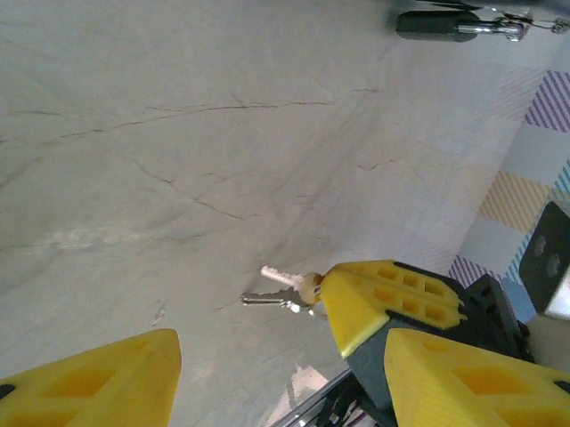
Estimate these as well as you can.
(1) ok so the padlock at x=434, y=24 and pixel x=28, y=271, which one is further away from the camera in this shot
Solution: the padlock at x=434, y=24
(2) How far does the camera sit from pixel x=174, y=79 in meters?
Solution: 0.108 metres
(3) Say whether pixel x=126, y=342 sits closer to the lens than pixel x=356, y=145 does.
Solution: yes
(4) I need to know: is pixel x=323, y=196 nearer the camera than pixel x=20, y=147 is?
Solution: no
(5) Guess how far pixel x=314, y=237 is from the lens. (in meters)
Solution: 0.216 metres
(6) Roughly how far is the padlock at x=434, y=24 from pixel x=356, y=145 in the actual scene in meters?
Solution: 0.071 metres
